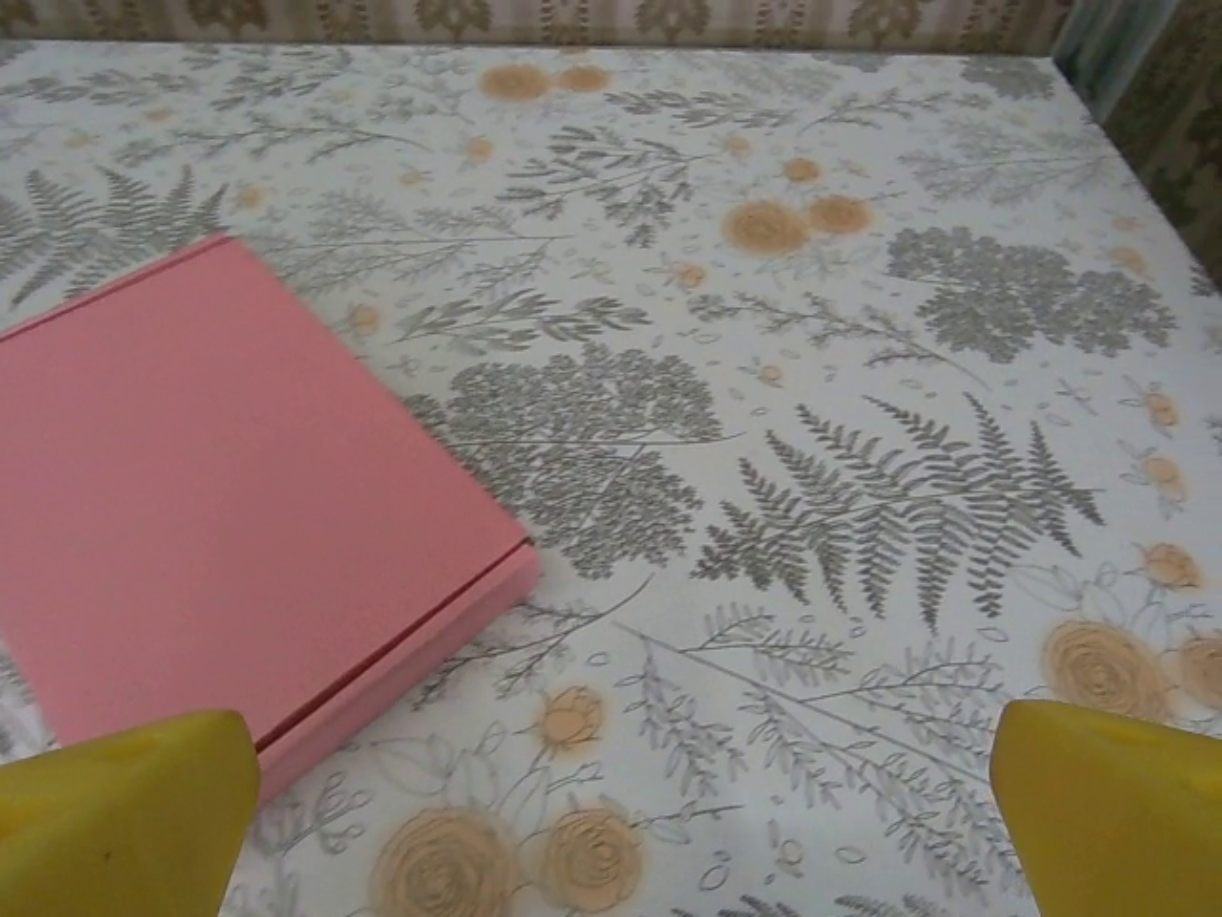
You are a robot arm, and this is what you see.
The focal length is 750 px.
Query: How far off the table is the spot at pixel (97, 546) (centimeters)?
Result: Around 3 cm.
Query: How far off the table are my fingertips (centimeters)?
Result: Around 14 cm.
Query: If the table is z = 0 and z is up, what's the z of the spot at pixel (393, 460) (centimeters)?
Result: Around 3 cm.
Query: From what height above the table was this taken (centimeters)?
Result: Around 24 cm.
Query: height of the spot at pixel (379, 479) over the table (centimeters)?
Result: Around 3 cm.
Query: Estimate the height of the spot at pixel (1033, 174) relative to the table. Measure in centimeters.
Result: Around 0 cm.
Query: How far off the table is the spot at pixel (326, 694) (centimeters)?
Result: Around 3 cm.
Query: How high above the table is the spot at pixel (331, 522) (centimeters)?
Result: Around 3 cm.
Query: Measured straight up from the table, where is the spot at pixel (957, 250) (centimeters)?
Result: Around 0 cm.
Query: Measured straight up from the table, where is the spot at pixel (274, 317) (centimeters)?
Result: Around 3 cm.
